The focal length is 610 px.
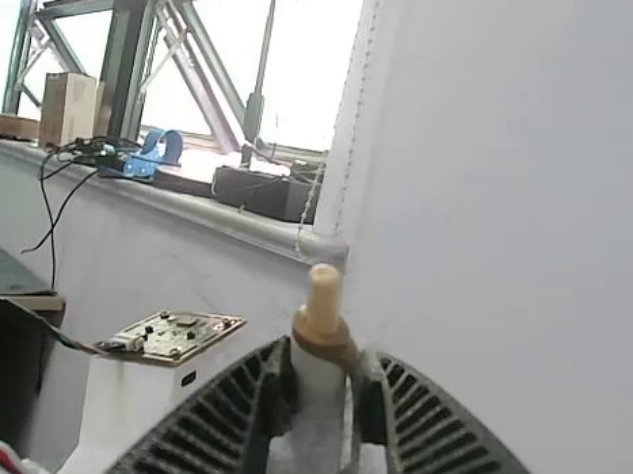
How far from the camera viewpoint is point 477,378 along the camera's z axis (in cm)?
53.8

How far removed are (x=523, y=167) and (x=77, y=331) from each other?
919 mm

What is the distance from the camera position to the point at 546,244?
49.7 centimetres

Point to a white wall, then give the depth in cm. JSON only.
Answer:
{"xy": [572, 179], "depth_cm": 48.5}

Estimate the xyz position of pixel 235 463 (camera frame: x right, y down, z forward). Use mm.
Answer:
(-12, 34, 93)

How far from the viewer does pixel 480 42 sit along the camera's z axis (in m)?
0.566

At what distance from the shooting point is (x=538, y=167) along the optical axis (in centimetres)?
50.9

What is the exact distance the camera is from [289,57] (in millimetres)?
968

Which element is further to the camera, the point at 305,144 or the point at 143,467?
the point at 305,144

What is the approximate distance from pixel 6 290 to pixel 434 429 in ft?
4.202

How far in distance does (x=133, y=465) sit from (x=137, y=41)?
1.400 meters

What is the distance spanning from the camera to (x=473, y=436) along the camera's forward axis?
95 mm

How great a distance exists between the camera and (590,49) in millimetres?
486

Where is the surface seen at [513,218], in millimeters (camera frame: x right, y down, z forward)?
(172, -16, 523)

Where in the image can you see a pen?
[324, 312]

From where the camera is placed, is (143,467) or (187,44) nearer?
(143,467)

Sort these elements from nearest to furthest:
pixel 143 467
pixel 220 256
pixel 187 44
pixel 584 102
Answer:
pixel 143 467
pixel 584 102
pixel 220 256
pixel 187 44

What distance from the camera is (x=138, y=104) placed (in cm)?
135.1

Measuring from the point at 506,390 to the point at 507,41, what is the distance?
1.025 ft
